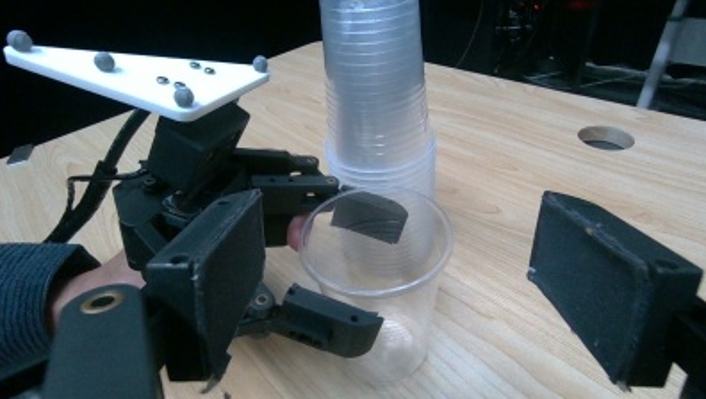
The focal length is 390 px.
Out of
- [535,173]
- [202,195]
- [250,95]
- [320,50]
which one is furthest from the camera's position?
[320,50]

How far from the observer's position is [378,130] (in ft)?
0.68

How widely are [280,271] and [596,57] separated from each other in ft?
7.02

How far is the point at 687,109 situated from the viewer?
1502 mm

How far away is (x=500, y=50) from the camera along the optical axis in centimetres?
172.2

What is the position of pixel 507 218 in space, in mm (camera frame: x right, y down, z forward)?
(123, 15, 305)

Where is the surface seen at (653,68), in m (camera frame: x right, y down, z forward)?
(1.097, -0.479, 1.383)

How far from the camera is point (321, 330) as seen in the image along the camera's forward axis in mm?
153

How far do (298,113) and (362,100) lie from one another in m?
0.32

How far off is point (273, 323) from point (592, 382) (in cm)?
17.1

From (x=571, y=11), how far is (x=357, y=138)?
6.810ft

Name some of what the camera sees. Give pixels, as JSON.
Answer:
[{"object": "cup", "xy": [384, 278]}]

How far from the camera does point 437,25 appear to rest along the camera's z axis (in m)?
1.55

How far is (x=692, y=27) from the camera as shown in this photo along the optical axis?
1.27 m

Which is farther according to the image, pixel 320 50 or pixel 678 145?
pixel 320 50

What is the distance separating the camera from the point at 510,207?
1.034 ft

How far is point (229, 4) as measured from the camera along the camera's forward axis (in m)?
1.09

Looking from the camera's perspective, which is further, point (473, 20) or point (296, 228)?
point (473, 20)
